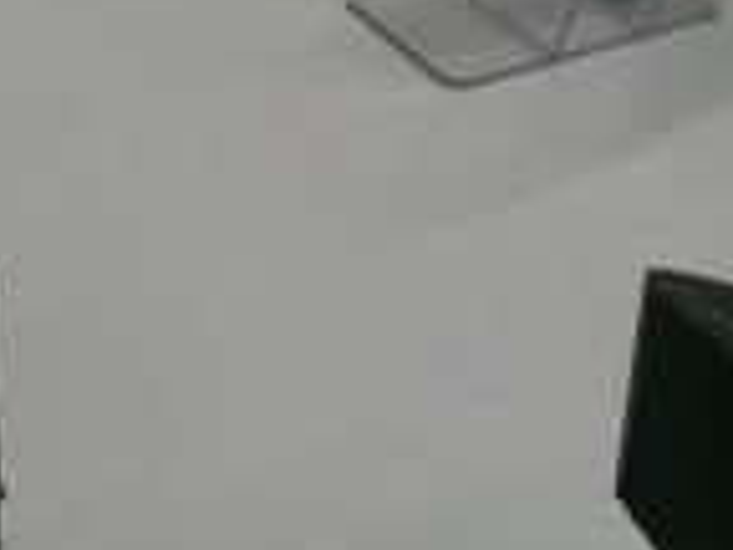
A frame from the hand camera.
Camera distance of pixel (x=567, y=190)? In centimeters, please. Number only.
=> 31.3
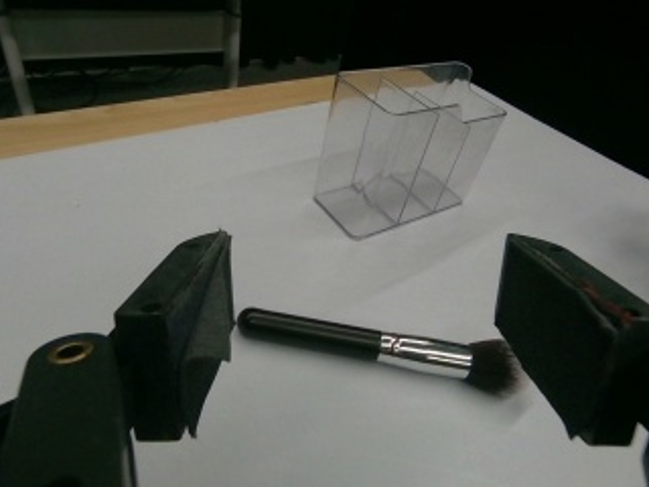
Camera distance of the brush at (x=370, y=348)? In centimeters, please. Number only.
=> 24.0
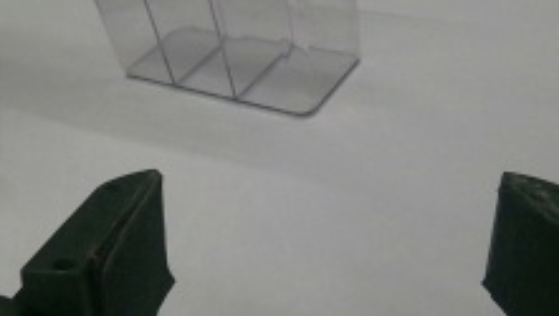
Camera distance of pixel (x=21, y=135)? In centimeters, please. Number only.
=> 29.2
